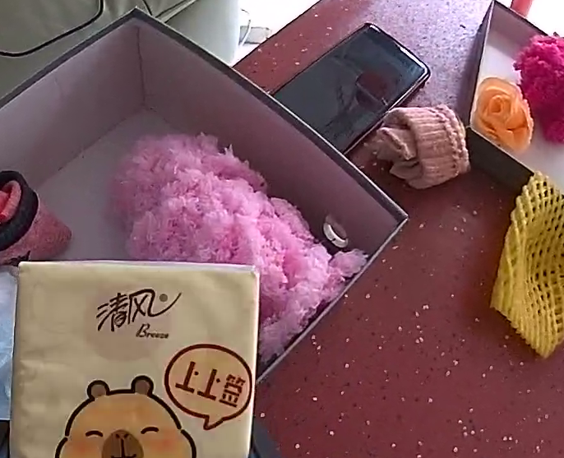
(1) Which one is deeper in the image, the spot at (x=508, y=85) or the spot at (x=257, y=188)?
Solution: spot at (x=508, y=85)
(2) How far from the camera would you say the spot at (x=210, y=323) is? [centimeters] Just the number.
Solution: 10.3
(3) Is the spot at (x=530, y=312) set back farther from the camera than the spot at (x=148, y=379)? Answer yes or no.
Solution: Yes.
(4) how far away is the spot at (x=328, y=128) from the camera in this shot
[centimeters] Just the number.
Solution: 38.2
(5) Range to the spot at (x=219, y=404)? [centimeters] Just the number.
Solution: 9.9
